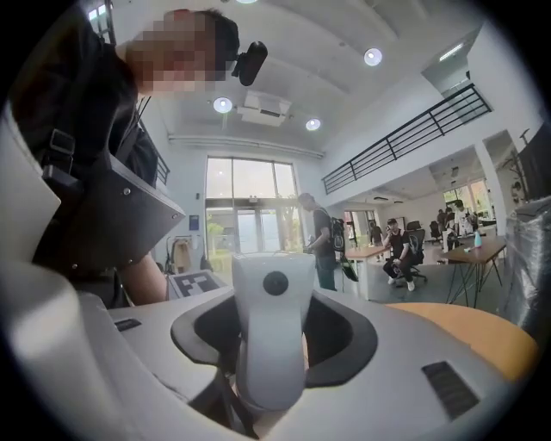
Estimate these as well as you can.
The spot at pixel (337, 214) appears at a camera distance of 6.7m.
From the viewpoint of this photo, the spot at pixel (219, 233) is 4.7m away.
The range offset of the spot at pixel (189, 170) beyond the spot at pixel (171, 262) is 1.0m.
Taking depth into account, the spot at pixel (396, 230) and the spot at pixel (189, 170) are 6.8m apart.
In this image, the depth of the spot at pixel (396, 230) is roughly 2.3m.
From the lens, the spot at pixel (228, 209) is about 5.1m away.
From the lens, the spot at pixel (255, 140) is about 5.2m away.
